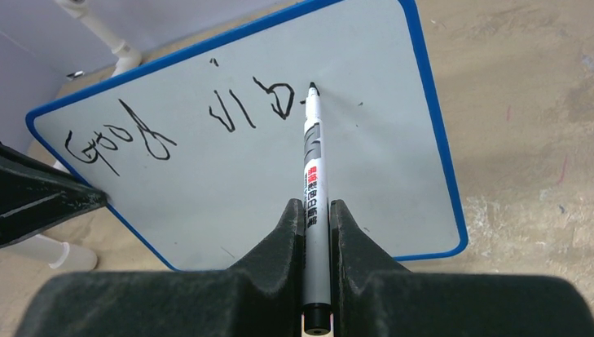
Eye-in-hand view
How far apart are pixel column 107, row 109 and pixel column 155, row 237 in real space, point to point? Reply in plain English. Best guess: 0.139 metres.
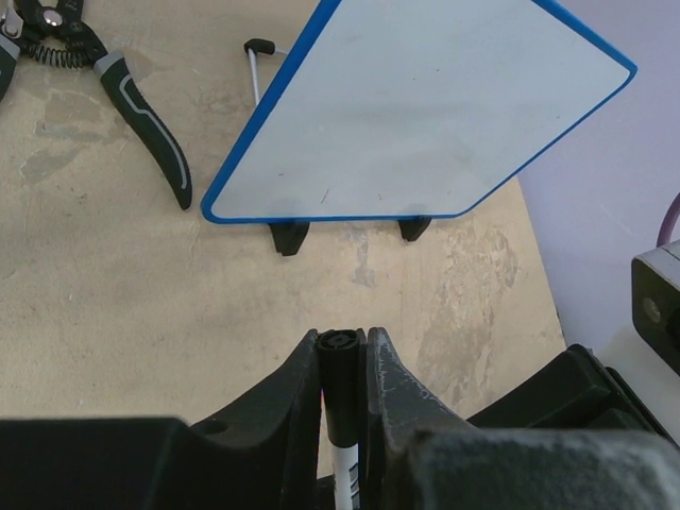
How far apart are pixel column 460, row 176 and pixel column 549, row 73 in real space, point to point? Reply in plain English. Best guess: 0.118 metres.
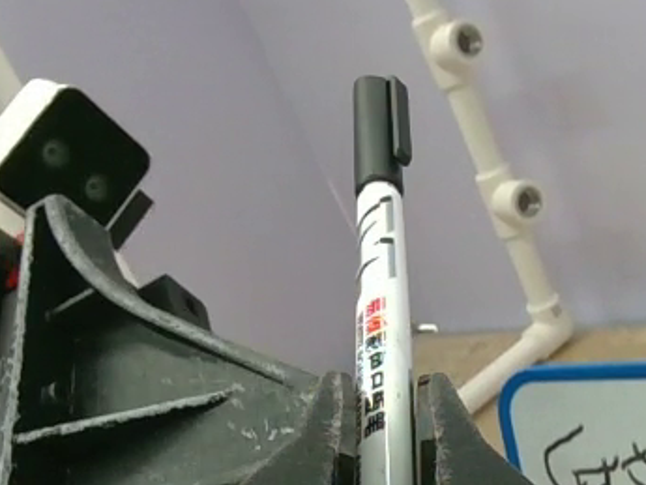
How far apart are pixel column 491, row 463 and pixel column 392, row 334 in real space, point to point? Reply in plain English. Best guess: 0.050 metres.
